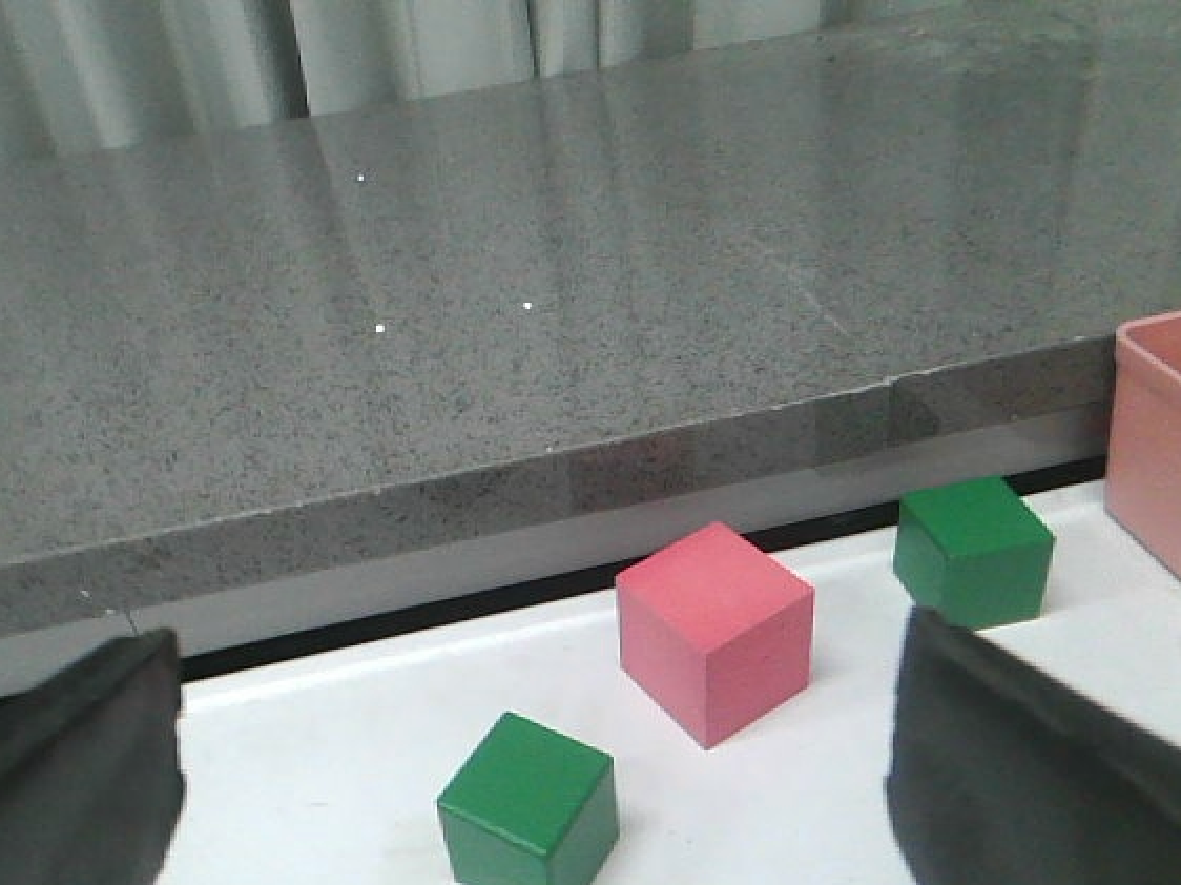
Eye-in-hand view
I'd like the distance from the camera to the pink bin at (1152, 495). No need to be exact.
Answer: 49 centimetres
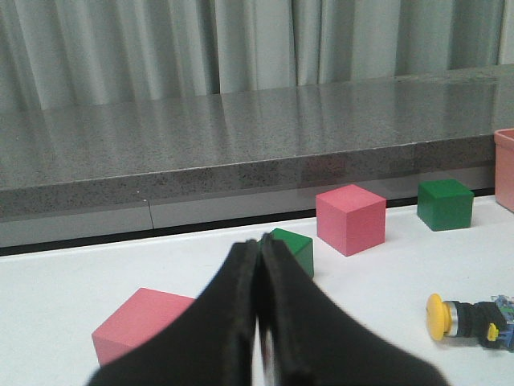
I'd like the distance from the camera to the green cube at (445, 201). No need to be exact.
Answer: 49 centimetres
